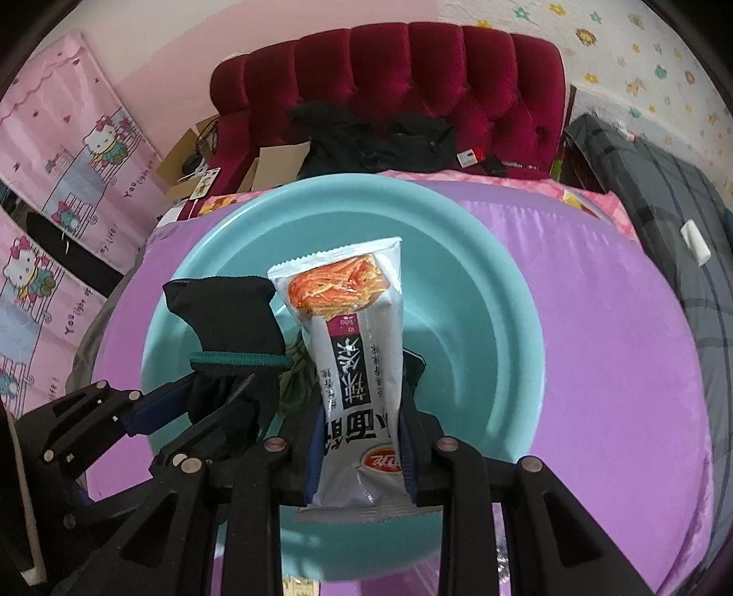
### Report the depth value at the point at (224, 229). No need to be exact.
About 20cm from the camera.

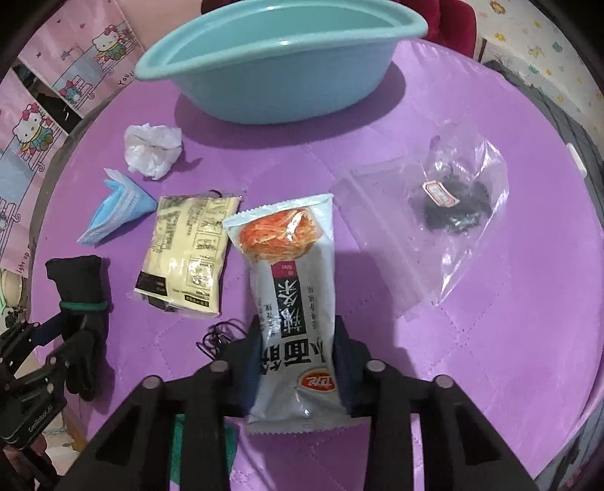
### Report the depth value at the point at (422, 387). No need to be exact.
About 7cm from the camera.

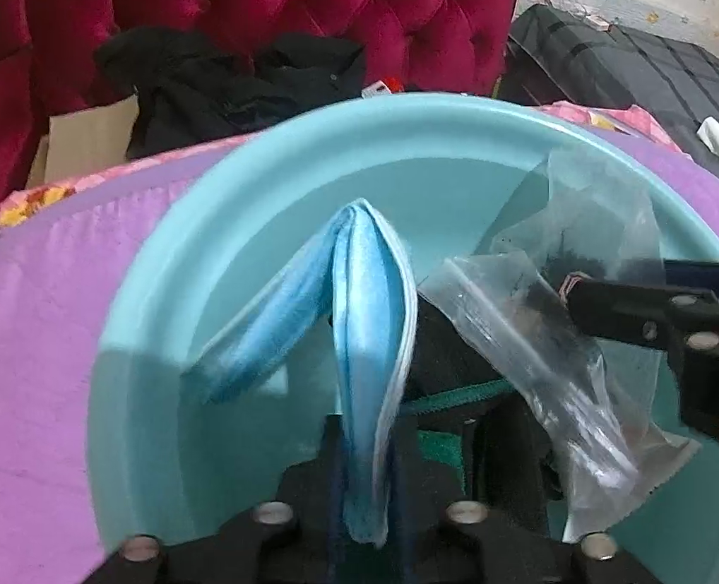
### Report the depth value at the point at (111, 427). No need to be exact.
About 10cm from the camera.

